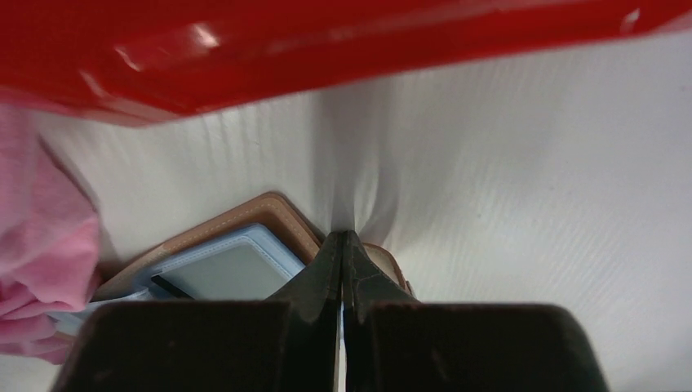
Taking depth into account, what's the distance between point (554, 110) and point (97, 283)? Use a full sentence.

The 3D distance between point (554, 110) and point (97, 283) comes to 7.6 inches.

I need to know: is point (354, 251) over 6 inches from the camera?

No

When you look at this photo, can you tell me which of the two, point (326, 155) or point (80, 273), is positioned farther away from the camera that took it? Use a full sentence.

In this photo, of point (326, 155) and point (80, 273), the more distant one is point (80, 273).

